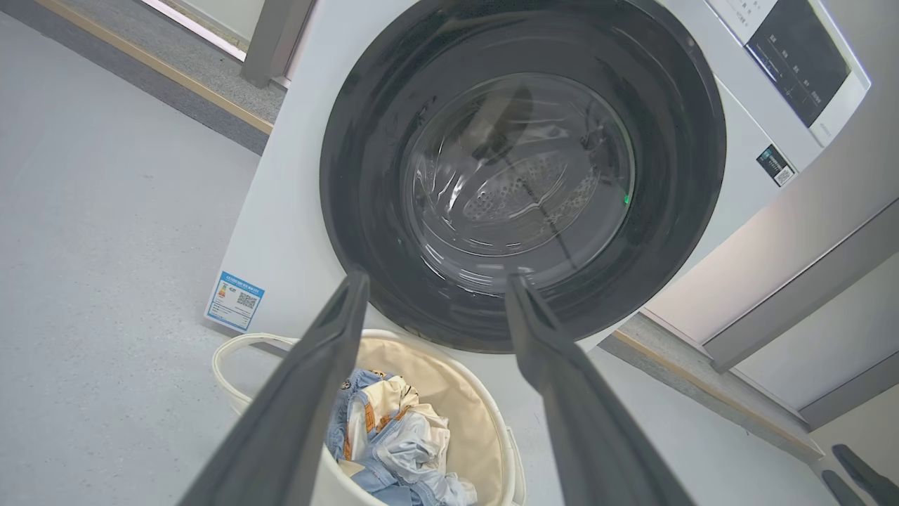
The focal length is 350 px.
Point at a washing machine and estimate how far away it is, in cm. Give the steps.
Pixel: (548, 141)
Edge pixels: (292, 81), (727, 237)
Size in the image = √((727 − 292)² + (237 − 81)²) = 462 px
True size ≈ 61.3 cm
Depth = focal length × true size / size in the image = 350 × 61.3 / 462 = 46.4 cm
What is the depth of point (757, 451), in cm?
164.0
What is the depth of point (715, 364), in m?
1.85
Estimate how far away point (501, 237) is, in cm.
53.8
